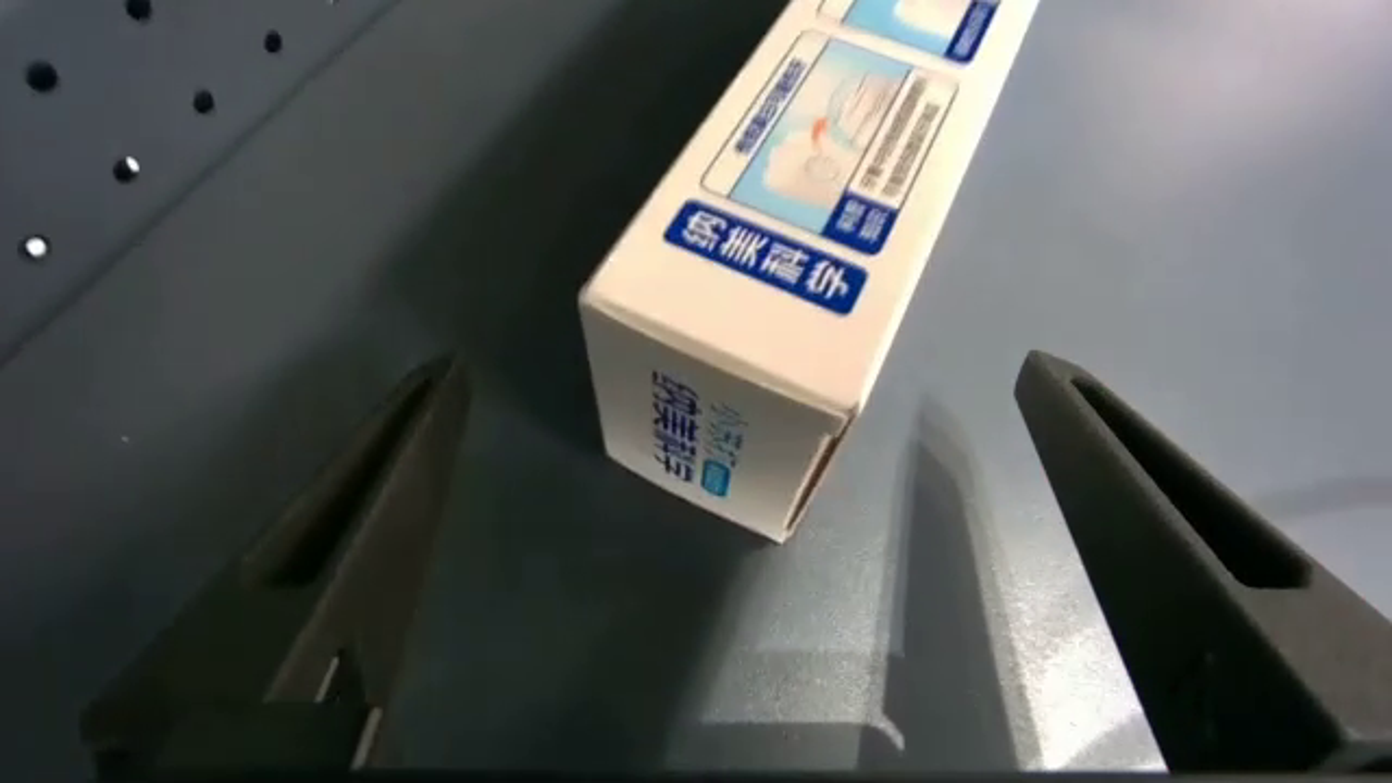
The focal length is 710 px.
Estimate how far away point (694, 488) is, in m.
0.137
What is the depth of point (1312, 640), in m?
0.072
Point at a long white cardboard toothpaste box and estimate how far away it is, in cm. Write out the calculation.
Pixel: (747, 294)
Edges: (680, 160), (917, 279)
Apparent size = sqrt((917 - 680)^2 + (279 - 160)^2) = 265 px
Actual size ≈ 4.0 cm
Distance from the camera = focal length * actual size / apparent size = 710 * 4.0 / 265 = 10.7 cm
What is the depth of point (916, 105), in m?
0.118
